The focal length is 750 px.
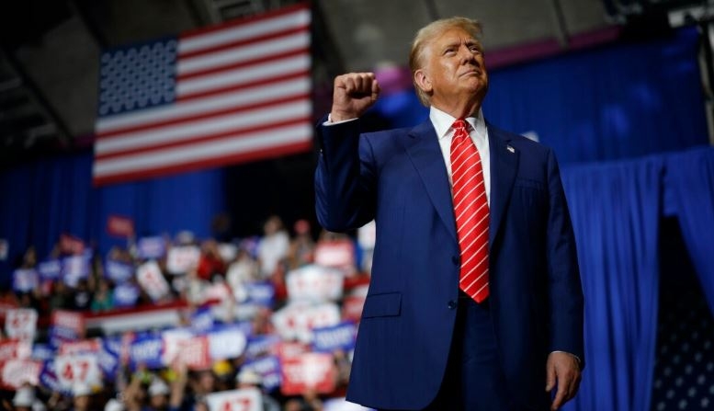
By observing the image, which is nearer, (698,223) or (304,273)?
(698,223)

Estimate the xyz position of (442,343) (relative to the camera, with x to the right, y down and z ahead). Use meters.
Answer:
(0.15, 0.25, 1.34)

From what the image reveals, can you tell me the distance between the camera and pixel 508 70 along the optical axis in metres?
9.58

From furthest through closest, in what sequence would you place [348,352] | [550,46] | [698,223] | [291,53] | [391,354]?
[550,46], [291,53], [348,352], [698,223], [391,354]

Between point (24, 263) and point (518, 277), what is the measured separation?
1063 cm

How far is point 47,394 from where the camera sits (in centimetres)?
723

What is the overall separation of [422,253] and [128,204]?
34.8 feet

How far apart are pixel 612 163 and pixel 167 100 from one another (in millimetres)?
4768

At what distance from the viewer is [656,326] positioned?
197 inches

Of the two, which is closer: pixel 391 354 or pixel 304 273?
pixel 391 354

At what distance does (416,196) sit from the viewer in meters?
1.49

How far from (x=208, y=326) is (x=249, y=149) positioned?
1751mm

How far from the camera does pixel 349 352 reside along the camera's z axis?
6.41m

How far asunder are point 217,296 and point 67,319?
67.7 inches

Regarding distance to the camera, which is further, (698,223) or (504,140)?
(698,223)

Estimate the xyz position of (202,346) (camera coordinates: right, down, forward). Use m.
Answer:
(-1.39, 1.27, 6.79)

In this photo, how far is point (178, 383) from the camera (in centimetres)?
631

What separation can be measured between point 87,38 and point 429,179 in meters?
10.6

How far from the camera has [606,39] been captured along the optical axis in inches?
354

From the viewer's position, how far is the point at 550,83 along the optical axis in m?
9.23

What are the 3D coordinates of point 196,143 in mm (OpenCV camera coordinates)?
(-1648, -631, 7727)

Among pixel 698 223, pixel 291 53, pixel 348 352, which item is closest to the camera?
pixel 698 223

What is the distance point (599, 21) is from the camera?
9.09 m
